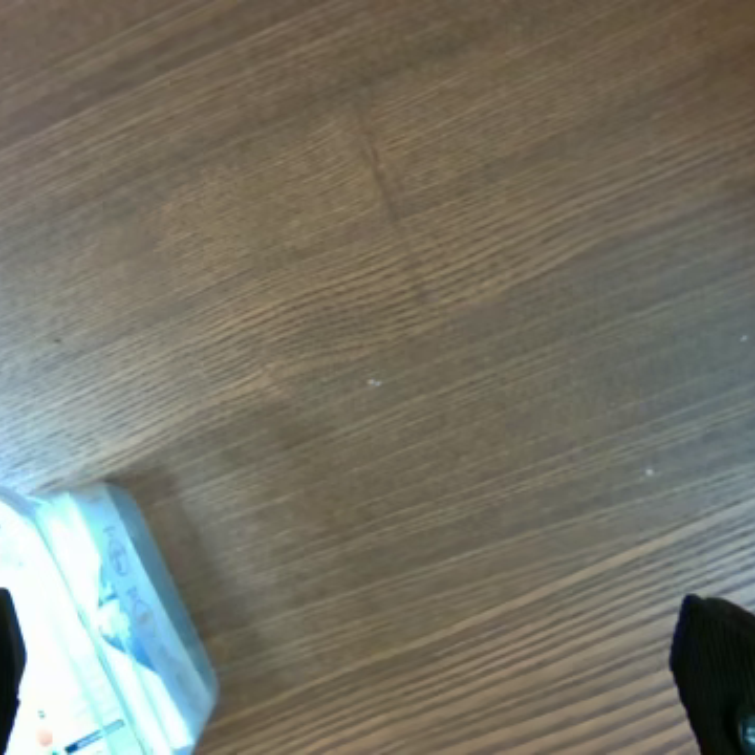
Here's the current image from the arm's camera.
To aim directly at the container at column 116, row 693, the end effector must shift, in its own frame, down.
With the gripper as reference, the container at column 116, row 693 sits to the left.
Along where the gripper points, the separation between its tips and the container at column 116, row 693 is 4.2 inches.
